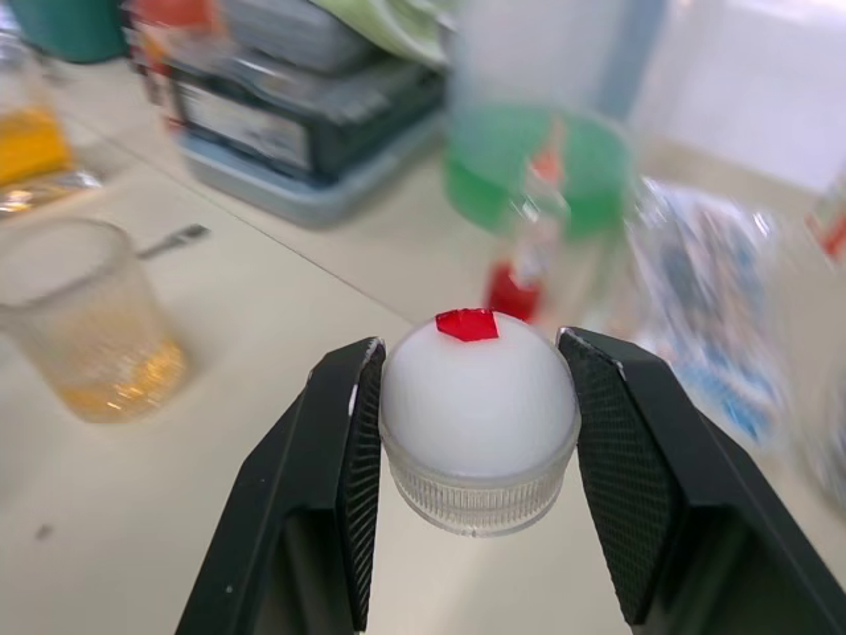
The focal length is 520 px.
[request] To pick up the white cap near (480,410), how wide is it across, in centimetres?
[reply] 3.4 centimetres wide.
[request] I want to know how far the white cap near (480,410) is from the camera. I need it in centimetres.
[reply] That's 8.6 centimetres.
